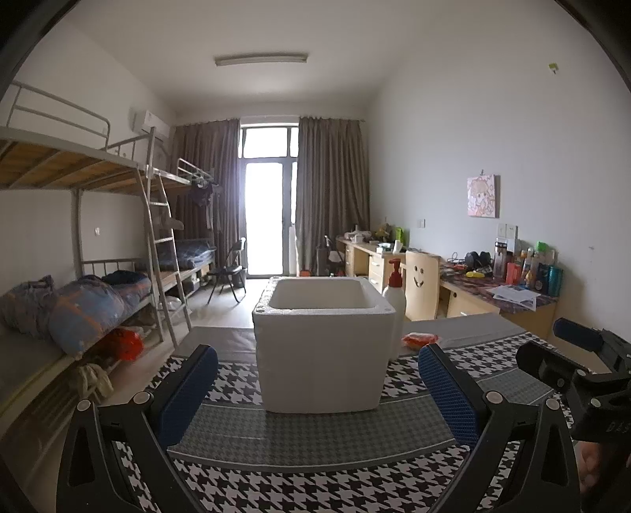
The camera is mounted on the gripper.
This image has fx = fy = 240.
### Estimate the true distance between the houndstooth table cloth seen at [316, 438] and the white foam box seen at [322, 347]. In centimetres, please. Format: JSON
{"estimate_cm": 12.8}

### What distance separates the houndstooth table cloth seen at [316, 438] from the camera (centimetres)? Format: JSON
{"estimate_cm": 26.6}

### Work out how much farther the spot at pixel [156, 122] lies from the camera than the white foam box seen at [322, 347] does. In centimetres, please. Format: JSON
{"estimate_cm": 212.7}

### Is the spot at pixel [450, 192] more distant from the camera than 360 cm? Format: JSON
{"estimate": false}

